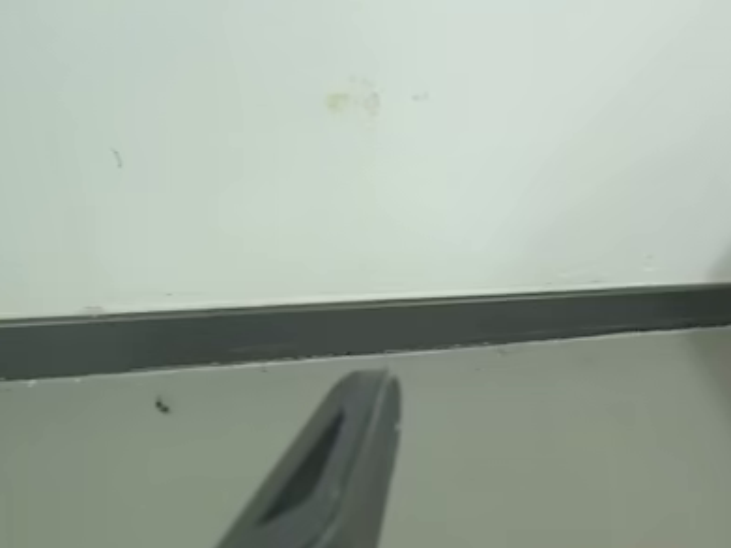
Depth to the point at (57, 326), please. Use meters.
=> 0.611 m
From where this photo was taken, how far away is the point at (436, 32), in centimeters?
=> 52.7 cm
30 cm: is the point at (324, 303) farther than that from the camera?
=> Yep
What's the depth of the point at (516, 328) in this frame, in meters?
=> 0.676 m
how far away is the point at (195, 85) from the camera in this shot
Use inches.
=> 20.8 in
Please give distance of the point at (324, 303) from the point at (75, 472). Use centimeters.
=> 18.6 cm
